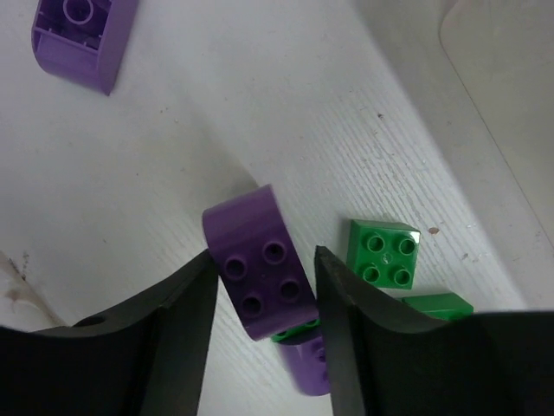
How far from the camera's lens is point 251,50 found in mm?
175

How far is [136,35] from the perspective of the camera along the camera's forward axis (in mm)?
172

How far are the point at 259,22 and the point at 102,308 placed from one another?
178 millimetres

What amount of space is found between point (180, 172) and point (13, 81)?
9.6cm

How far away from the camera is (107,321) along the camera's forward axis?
74 mm

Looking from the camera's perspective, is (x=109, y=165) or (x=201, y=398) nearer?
(x=109, y=165)

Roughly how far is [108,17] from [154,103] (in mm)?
42

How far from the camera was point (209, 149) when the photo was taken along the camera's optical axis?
0.596ft

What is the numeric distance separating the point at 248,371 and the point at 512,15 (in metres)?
0.240

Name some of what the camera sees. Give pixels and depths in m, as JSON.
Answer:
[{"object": "rounded purple lego", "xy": [258, 269], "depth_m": 0.131}, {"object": "square green lego", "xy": [383, 254], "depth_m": 0.173}]

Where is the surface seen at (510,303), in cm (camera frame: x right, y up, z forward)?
(13.6, -5.5, 19.9)

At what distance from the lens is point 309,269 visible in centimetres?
19.3

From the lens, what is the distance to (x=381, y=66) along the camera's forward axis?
0.177 metres

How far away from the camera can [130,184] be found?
0.184m

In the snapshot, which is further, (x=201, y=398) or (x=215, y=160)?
(x=201, y=398)

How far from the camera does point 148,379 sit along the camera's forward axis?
69 mm

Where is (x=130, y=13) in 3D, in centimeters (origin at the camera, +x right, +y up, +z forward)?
(-7.2, 9.5, 16.3)
